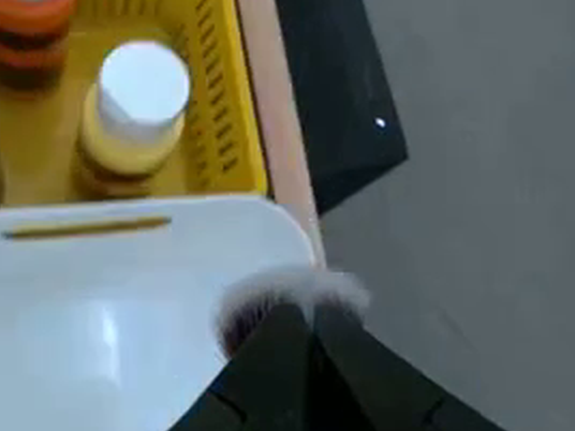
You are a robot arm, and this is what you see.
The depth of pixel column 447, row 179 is 1.41m.
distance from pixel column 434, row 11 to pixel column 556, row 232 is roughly 0.53m
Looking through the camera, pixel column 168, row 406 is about 0.28m away.
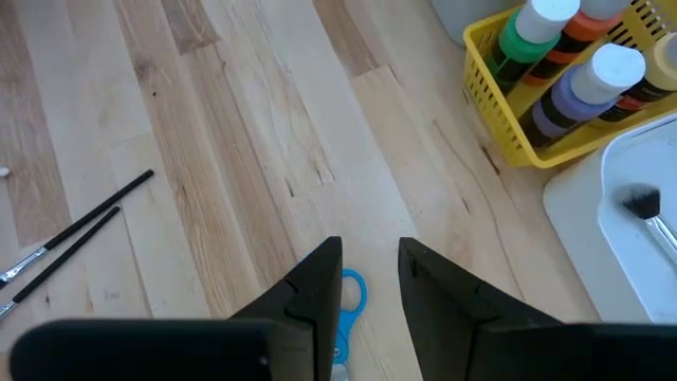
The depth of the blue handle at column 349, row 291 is 0.27m.
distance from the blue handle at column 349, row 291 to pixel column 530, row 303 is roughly 0.14m
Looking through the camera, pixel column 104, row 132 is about 0.30m away.
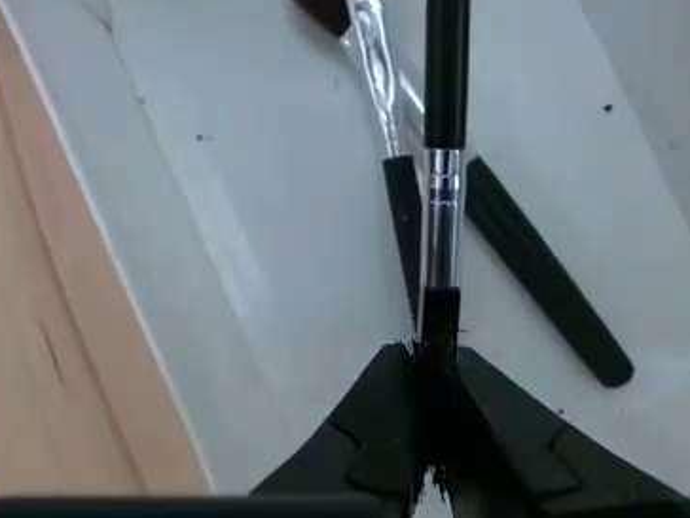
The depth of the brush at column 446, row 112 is 0.09m.
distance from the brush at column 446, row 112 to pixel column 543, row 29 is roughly 0.10m
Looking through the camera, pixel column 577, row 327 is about 0.16m away.
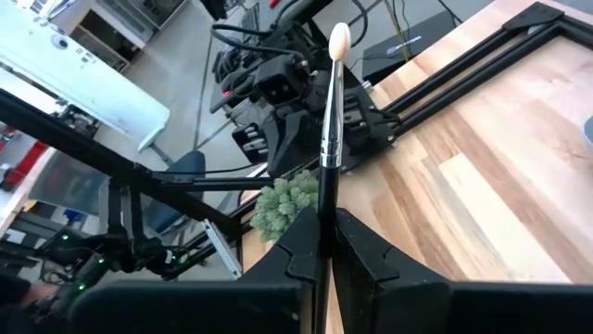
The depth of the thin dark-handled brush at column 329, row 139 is 0.09m.
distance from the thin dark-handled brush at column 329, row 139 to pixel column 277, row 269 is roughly 0.05m
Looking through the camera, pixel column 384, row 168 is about 0.57m away.
